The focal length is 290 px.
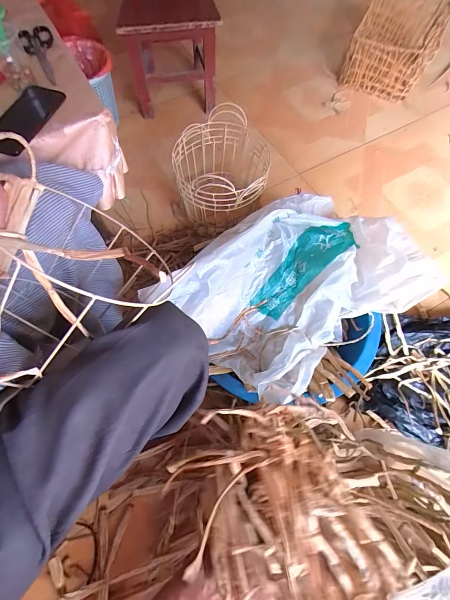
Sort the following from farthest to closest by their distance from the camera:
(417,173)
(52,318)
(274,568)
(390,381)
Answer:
1. (417,173)
2. (390,381)
3. (52,318)
4. (274,568)

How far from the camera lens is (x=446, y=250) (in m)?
0.938

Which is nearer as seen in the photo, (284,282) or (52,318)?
(52,318)

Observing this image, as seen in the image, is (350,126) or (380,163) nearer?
(380,163)

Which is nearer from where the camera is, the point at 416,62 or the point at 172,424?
the point at 172,424

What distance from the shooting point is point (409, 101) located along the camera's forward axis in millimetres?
1161

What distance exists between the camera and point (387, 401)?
0.729 metres

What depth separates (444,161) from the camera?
3.475 feet

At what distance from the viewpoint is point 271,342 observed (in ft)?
2.233

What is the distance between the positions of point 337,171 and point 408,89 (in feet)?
1.597

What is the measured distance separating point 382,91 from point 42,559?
158.6cm

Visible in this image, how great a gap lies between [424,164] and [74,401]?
4.198 ft

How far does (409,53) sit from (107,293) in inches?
51.09

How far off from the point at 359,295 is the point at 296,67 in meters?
0.977

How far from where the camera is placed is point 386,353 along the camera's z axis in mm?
793

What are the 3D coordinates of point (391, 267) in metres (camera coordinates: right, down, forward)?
(0.345, -0.069, 0.633)

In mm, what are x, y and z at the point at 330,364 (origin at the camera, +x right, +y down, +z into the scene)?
(233, 143, 681)

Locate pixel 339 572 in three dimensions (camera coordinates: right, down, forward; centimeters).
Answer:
(14.6, 35.1, 40.0)

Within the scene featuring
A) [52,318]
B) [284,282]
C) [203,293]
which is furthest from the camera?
[284,282]

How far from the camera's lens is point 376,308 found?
668 millimetres

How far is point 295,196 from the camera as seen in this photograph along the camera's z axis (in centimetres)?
73.6

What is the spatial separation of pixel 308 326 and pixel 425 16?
143.3cm

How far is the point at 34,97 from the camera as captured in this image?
52.2 cm
